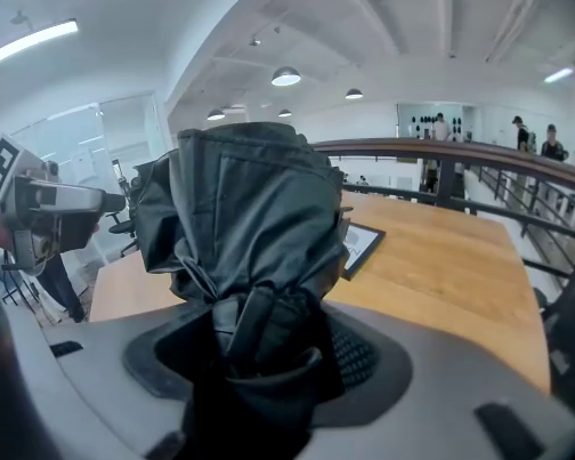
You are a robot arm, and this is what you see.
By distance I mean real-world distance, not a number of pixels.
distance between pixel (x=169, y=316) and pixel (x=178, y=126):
17.5 feet
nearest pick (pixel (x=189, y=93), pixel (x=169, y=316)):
Pixel (x=169, y=316)
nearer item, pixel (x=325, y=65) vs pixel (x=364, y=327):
Pixel (x=364, y=327)
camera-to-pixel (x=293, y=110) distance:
18.7 feet
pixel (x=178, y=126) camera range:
11.8 feet
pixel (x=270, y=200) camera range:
0.3 feet
